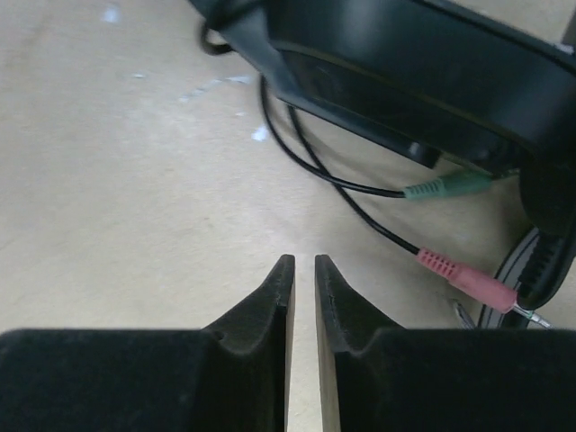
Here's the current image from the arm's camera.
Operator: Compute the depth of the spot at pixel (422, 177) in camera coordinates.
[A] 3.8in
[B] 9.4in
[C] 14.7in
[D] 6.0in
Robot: [D]
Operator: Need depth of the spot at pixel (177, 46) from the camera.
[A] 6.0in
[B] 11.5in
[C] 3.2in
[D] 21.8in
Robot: [A]
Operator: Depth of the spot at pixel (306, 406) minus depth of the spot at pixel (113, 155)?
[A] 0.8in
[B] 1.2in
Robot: [B]
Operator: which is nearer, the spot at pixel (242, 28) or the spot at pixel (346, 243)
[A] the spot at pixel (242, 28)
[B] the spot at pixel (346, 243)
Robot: [A]
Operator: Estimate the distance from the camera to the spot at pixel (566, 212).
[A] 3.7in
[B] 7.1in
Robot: [A]
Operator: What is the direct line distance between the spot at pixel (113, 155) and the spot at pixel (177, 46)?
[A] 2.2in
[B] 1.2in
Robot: [A]
